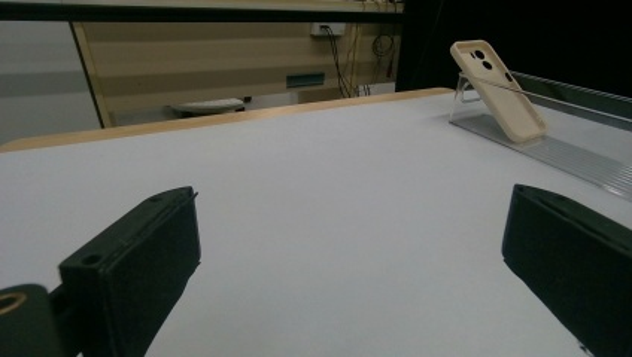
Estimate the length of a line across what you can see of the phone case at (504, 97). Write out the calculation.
True size: about 16.9 cm
Edge pixels: (466, 42), (532, 137)
Apparent size = sqrt((532 - 466)^2 + (137 - 42)^2) = 116 px
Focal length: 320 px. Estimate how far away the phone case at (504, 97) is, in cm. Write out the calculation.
Distance from the camera = focal length * true size / apparent size = 320 * 16.9 / 116 = 46.6 cm
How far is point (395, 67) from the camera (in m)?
1.785
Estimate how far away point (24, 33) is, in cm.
103.0
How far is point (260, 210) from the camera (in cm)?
27.4
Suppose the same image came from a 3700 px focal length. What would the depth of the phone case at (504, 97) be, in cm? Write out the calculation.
Distance from the camera = focal length * true size / apparent size = 3700 * 16.9 / 116 = 539.1 cm
